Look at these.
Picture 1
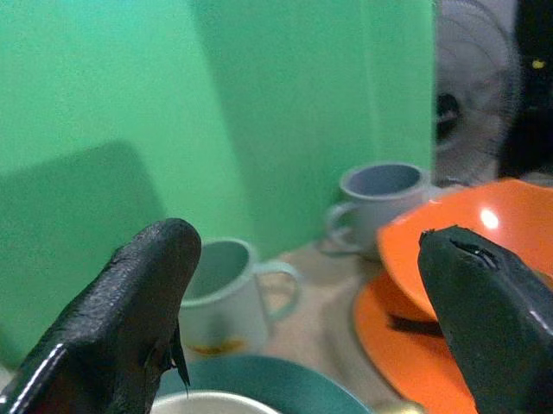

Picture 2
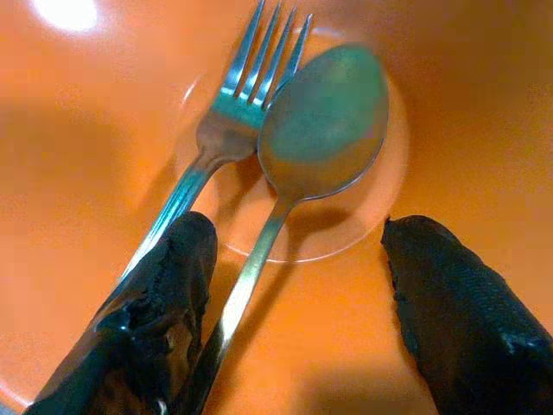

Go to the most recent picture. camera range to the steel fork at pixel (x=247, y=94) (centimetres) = 12.5
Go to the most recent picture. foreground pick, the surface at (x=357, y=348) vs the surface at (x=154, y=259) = surface at (x=154, y=259)
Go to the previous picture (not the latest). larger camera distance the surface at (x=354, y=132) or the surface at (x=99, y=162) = surface at (x=354, y=132)
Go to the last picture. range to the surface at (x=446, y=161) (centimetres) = 11.1
